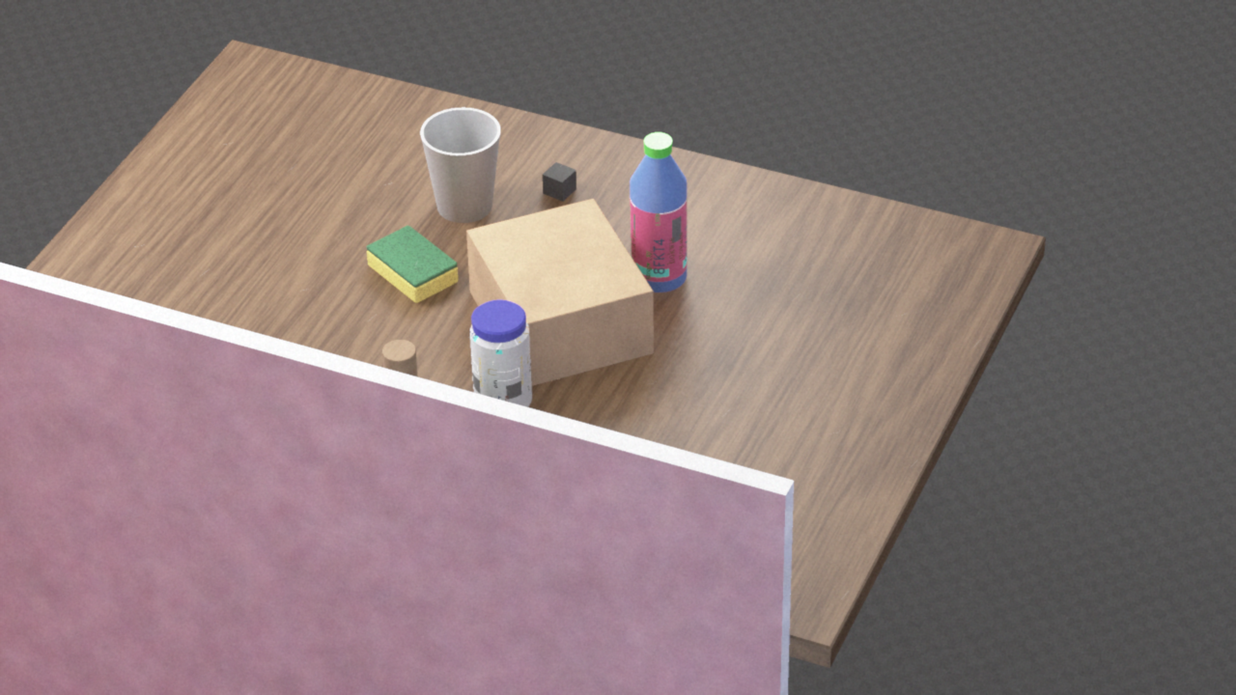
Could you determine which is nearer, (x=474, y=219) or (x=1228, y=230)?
(x=474, y=219)

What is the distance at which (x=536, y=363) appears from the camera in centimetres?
337.3

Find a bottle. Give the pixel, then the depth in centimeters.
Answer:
[659,216], 344.1 centimeters

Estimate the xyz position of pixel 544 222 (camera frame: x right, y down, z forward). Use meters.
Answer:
(-0.081, -0.137, 3.465)

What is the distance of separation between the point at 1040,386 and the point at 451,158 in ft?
4.006

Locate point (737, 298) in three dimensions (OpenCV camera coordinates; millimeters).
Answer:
(132, -54, 3499)

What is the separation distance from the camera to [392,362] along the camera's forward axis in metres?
3.341

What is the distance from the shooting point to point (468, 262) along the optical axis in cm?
348.4

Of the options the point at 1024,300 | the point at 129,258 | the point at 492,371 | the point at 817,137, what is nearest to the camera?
the point at 492,371

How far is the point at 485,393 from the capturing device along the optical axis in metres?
3.330

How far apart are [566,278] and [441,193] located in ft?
0.865

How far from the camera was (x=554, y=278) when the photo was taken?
3.391 m

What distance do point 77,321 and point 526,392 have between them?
556mm

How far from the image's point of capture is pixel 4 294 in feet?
9.825

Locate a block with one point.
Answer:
(559,181)

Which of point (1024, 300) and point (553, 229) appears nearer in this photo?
point (553, 229)

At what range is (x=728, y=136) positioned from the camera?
489.9 centimetres

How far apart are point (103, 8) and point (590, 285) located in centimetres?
204.7

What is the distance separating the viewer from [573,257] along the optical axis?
3.418 metres
